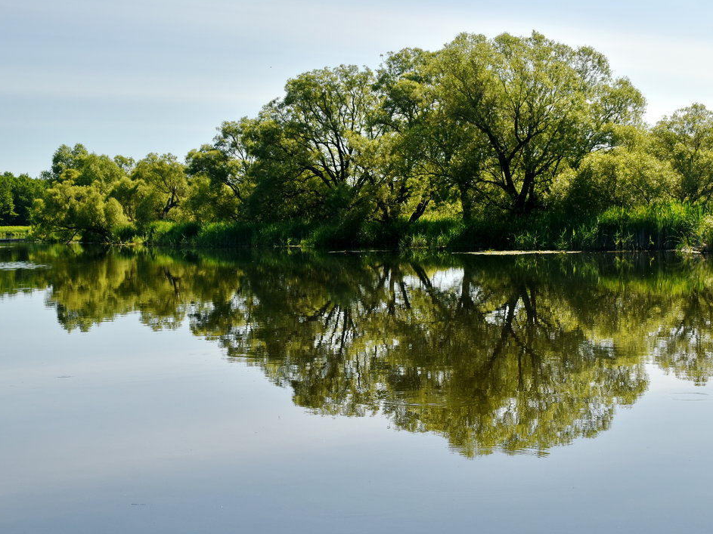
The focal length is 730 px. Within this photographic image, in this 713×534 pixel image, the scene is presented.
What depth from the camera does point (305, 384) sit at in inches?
319

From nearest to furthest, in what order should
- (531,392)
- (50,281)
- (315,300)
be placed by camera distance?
1. (531,392)
2. (315,300)
3. (50,281)

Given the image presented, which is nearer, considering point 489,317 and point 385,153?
point 489,317

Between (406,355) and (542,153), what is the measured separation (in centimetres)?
3198

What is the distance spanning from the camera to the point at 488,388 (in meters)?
7.54

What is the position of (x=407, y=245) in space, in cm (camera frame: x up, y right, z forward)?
(131, 307, 4403)

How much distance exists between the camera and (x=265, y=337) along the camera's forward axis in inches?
444

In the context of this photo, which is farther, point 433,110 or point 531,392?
point 433,110

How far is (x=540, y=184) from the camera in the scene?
40851 millimetres

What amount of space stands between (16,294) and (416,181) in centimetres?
2849

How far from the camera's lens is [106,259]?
134 feet

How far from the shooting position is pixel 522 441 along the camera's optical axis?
586 centimetres

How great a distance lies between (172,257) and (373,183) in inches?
526

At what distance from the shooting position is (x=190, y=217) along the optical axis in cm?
6907

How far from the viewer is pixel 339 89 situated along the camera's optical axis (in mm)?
49178

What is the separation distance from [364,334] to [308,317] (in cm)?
247

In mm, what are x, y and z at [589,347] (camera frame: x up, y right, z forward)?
(-1053, 3025, 9649)

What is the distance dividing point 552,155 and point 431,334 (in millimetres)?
30159

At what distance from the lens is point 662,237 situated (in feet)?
110

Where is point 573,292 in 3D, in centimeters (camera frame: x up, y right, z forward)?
(-56, 472, 1616)

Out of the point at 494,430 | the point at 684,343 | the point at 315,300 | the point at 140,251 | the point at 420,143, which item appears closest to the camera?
the point at 494,430

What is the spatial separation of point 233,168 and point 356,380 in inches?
2100
